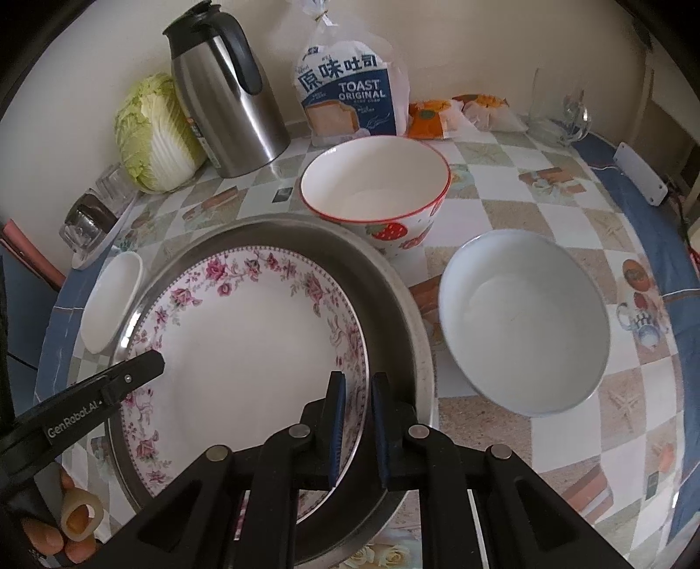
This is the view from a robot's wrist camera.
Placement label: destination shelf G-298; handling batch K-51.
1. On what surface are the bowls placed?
A table with a checkered, patterned covering
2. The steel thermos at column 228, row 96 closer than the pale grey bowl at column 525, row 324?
Nope.
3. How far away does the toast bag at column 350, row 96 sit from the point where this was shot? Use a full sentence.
The camera depth at the toast bag at column 350, row 96 is 23.9 cm.
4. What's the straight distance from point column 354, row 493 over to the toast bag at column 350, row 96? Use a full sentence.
The straight-line distance between point column 354, row 493 and the toast bag at column 350, row 96 is 35.4 cm.
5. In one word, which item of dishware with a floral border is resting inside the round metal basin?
Plate
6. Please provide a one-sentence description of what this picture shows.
A black gripper is positioned over a floral plate in a metal basin, on a table that also holds bowls, a cabbage, a steel jug and a bag of toast.
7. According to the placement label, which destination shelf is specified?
The specified destination shelf is G-298.
